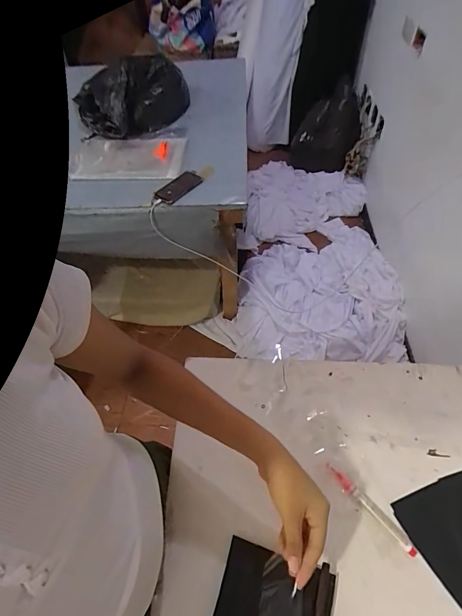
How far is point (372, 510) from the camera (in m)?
0.464
